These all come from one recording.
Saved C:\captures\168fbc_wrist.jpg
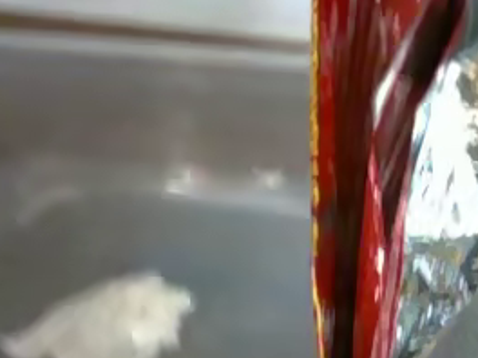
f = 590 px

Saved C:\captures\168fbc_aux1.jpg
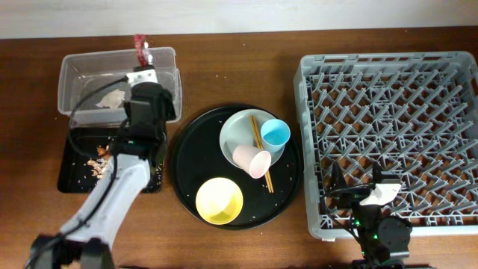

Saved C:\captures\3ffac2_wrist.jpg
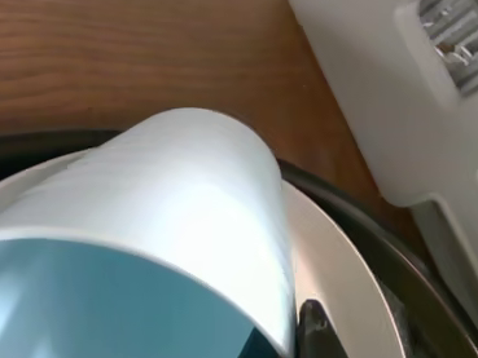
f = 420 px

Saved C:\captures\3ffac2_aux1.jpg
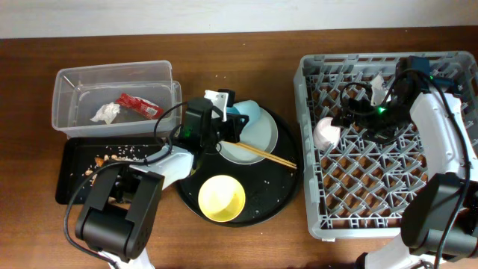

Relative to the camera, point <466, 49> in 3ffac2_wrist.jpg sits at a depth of 0.200 meters.
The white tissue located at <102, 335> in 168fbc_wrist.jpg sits 0.338 meters from the camera.
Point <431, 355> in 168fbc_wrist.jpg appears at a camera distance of 0.282 meters.
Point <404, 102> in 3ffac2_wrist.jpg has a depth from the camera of 0.225 meters.
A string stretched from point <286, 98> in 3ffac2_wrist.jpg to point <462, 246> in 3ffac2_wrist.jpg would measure 0.129 meters.
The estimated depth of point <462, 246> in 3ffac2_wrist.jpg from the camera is 0.213 meters.
